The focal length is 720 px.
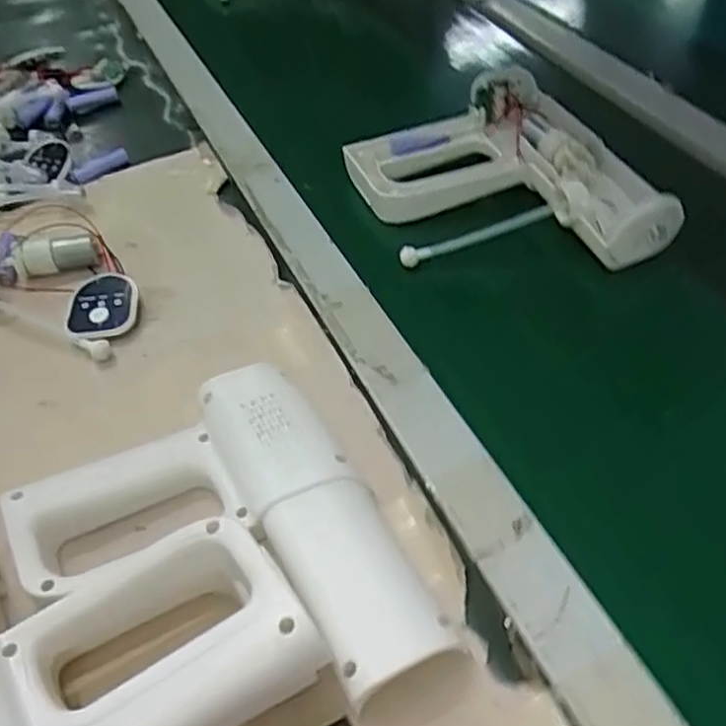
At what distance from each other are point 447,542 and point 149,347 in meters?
0.27

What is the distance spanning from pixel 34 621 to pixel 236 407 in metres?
0.15

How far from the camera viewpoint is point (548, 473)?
77.9cm

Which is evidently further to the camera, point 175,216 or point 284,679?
point 175,216

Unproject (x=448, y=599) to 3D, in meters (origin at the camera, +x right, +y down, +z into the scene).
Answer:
(0.042, 0.116, 0.352)

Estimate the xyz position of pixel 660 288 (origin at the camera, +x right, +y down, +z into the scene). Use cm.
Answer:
(27.4, -6.9, 66.0)

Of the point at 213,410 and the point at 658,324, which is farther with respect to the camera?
the point at 658,324

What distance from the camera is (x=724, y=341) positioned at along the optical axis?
720 mm

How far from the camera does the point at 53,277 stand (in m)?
0.55

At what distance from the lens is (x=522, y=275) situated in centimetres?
58.4

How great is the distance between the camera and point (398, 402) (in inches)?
17.92

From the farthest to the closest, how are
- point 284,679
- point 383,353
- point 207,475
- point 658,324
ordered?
point 658,324 → point 383,353 → point 207,475 → point 284,679

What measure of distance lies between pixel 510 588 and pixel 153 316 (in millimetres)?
313

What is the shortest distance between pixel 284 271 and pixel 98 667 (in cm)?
27.1

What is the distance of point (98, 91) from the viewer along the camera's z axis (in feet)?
2.26

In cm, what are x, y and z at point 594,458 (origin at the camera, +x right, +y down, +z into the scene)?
(25.0, 10.3, 77.3)

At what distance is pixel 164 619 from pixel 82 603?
0.166 feet

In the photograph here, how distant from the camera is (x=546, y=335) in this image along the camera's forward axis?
657 millimetres

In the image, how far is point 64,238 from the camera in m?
0.56

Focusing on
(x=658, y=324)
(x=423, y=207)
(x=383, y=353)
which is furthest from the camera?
(x=658, y=324)

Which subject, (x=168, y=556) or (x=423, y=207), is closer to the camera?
(x=168, y=556)

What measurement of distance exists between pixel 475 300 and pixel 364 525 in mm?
272

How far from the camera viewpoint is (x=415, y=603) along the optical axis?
0.35 meters
